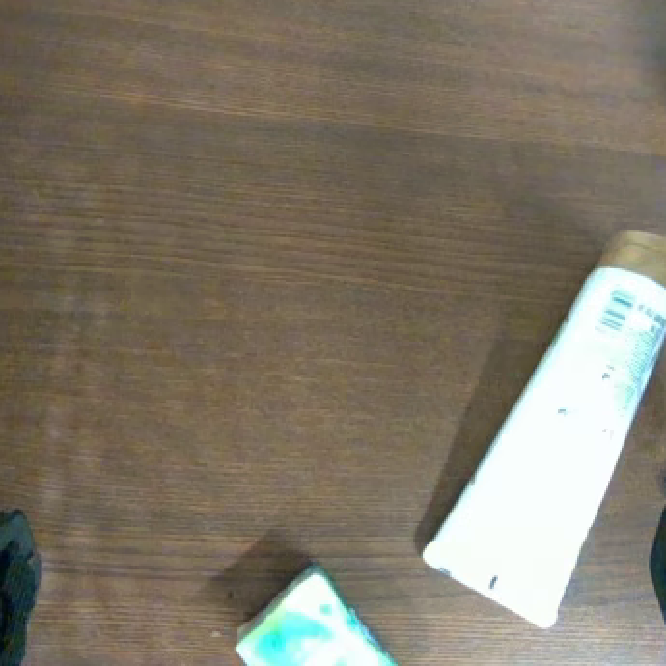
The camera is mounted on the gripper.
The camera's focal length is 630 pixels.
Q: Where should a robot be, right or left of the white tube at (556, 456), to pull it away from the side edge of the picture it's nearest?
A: Left.
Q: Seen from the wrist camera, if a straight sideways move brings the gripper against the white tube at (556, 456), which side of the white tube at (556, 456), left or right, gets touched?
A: Left.
